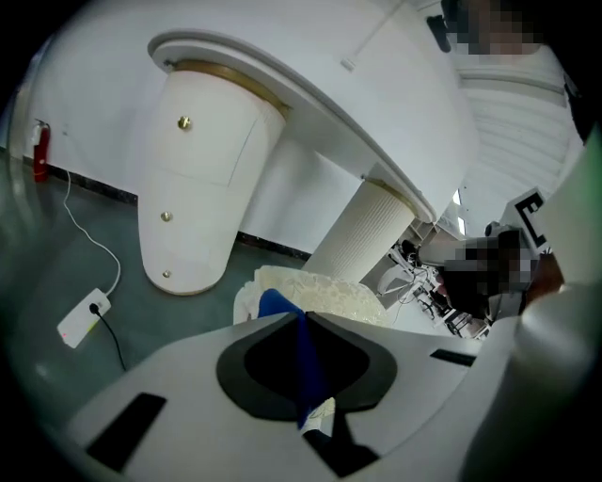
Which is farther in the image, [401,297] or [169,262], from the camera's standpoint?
[401,297]

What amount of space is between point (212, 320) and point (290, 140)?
916 millimetres

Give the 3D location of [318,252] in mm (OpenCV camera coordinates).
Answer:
(92, 49, 689)

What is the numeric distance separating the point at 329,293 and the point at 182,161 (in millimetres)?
415

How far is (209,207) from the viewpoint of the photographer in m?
0.328

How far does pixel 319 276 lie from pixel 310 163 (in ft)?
2.293

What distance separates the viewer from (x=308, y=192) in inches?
33.64

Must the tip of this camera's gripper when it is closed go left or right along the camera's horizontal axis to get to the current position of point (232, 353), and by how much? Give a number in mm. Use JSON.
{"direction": "left", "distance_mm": 39}

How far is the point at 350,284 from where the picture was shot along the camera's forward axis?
13.22 inches

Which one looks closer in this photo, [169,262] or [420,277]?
[169,262]

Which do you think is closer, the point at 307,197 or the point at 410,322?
the point at 307,197

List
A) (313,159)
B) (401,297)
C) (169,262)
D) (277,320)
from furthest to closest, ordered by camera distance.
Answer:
(401,297) → (313,159) → (169,262) → (277,320)

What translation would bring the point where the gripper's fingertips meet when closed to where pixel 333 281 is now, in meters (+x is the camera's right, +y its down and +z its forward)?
(0.068, 0.035, 0.200)

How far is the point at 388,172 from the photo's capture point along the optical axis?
0.345 metres

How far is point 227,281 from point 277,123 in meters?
0.675

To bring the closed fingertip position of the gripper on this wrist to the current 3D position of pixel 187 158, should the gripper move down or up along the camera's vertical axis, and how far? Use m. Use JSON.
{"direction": "up", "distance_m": 0.232}

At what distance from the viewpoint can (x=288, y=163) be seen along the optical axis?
28.57 inches

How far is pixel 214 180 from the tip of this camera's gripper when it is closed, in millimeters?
342

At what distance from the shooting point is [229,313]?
53.1cm

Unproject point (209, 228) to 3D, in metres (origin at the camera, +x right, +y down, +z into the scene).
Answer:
(-0.259, -0.042, 0.368)

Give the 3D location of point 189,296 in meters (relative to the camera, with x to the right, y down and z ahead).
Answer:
(-0.452, 0.219, 0.479)

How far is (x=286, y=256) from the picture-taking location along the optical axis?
1.079m

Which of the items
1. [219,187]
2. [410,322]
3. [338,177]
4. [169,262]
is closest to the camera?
[219,187]

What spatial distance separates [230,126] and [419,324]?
3.349 meters

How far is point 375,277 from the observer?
1118mm

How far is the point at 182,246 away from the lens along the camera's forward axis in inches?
13.50

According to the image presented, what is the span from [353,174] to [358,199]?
251 mm
